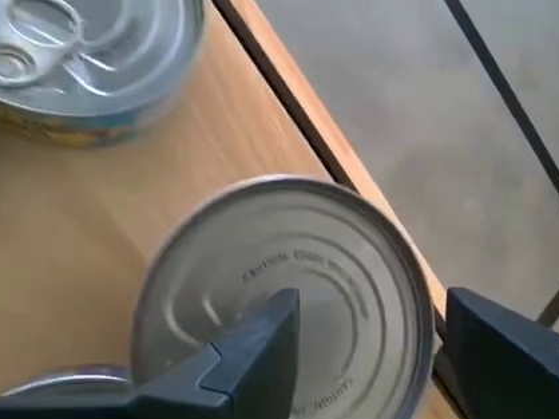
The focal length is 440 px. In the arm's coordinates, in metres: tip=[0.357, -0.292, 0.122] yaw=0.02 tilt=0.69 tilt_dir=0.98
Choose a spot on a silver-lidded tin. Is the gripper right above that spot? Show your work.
Silver-lidded tin: at (333, 311)
Where the gripper would land: (351, 306)
Error right in the image ≈ -0.004 m
Error up in the image ≈ -0.001 m
Image right, in the arm's axes = (cos(yaw), sin(yaw)) = (cos(0.02), sin(0.02)) = (1.000, 0.020)
Image up, in the arm's axes = (-sin(yaw), cos(yaw)) = (-0.020, 1.000)
Move = error right * image right + error up * image up = -0.004 * (1.000, 0.020) + (-0.001) * (-0.020, 1.000) = (-0.004, -0.001) m
New position = tip + move = (0.357, -0.292) + (-0.004, -0.001) = (0.353, -0.293) m
Distance to move = sqrt((-0.004)^2 + (-0.001)^2) = 0.004 m
Lined up (within 0.02 m)? 0.004 < 0.02, so yes
